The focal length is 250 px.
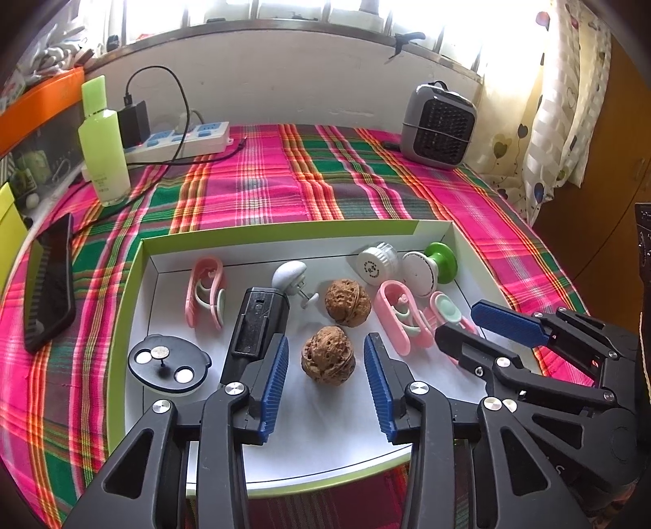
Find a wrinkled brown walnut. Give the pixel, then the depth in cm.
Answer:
(328, 359), 11.4 cm

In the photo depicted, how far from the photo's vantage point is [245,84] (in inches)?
14.68

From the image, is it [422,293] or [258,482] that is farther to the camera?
[422,293]

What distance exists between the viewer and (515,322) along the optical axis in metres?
0.122

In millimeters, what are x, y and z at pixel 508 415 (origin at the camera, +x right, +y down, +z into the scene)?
(60, 45, 56)

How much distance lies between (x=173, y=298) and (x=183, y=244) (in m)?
0.038

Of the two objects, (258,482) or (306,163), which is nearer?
(258,482)

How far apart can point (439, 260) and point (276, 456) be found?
0.166 meters

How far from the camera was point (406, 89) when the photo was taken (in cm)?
44.2

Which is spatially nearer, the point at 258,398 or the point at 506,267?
the point at 258,398

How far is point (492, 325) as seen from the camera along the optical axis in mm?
138

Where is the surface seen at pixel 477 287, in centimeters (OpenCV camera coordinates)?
(11.9, 0.8, 17.1)

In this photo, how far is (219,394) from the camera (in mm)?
74

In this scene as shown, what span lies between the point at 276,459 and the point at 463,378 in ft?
0.416

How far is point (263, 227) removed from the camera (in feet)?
0.510

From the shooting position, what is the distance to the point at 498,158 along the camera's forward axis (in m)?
0.509

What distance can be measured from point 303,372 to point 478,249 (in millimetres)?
219

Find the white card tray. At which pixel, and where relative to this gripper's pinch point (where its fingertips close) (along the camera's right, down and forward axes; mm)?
(138, 285), offset (-117, -29, -5)

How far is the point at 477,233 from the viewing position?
254 mm
